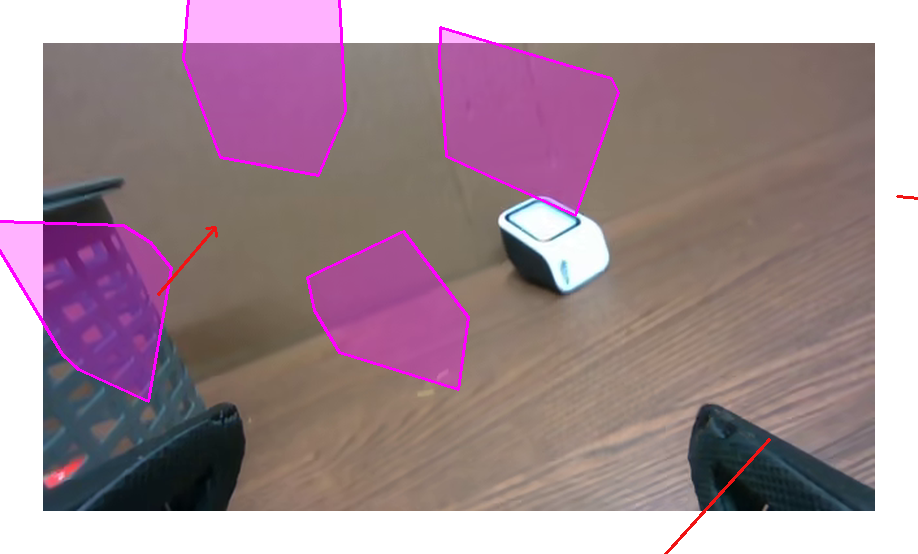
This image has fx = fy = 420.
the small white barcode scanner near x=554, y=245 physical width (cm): 12.1
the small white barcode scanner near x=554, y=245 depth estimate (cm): 50.3
